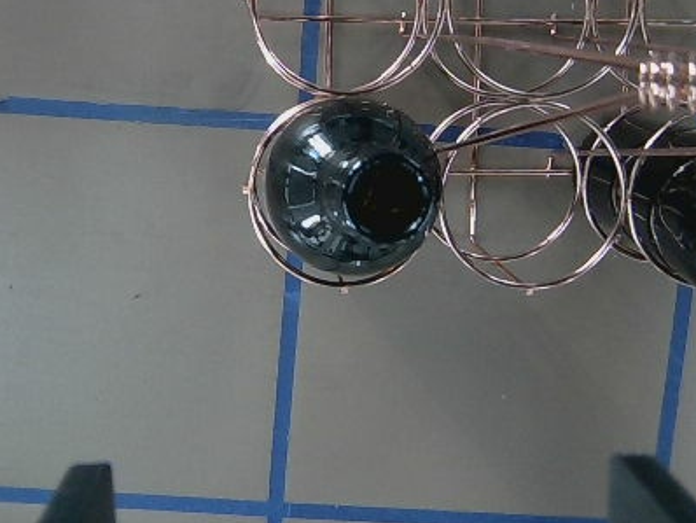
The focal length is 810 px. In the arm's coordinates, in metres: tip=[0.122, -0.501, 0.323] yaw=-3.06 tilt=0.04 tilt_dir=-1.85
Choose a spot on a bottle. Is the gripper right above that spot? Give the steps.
Bottle: at (352, 172)
Where the gripper would land: (310, 244)
Offset right in the image ≈ 0.005 m
Offset up in the image ≈ 0.057 m
Image right, in the arm's axes = (cos(yaw), sin(yaw)) = (cos(-3.06), sin(-3.06)) = (-0.997, -0.082)
Image up, in the arm's axes = (-sin(yaw), cos(yaw)) = (0.082, -0.997)
Move = offset right × image right + offset up × image up = 0.005 × (-0.997, -0.082) + 0.057 × (0.082, -0.997) = (0.000, -0.057) m
Goal = tip + move = (0.122, -0.501) + (0.000, -0.057) = (0.122, -0.558) m
Distance to move = √(0.000² + (-0.057)²) = 0.057 m
Lined up (within 0.02 m)? 0.057 ≥ 0.02, so no
